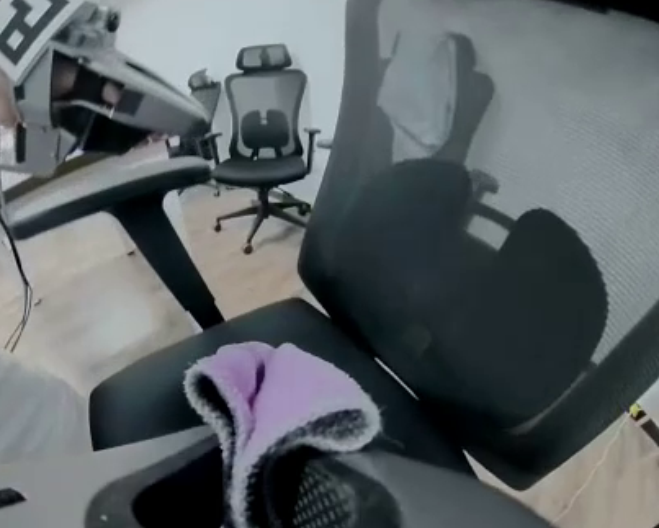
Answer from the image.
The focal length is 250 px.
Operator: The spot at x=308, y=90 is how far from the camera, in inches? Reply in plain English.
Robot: Relative to the camera, the spot at x=308, y=90 sits at a depth of 57.5 in.
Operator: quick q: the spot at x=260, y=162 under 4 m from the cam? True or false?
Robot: True
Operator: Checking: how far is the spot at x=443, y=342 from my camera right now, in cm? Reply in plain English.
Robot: The range from the camera to the spot at x=443, y=342 is 28.3 cm.
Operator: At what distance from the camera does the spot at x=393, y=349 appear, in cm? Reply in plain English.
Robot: The camera is separated from the spot at x=393, y=349 by 34.8 cm.
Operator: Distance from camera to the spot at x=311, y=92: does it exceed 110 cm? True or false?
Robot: True
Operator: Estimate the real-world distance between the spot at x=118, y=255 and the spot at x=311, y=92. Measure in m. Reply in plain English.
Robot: Measured in 3D, the distance from the spot at x=118, y=255 to the spot at x=311, y=92 is 1.628 m.
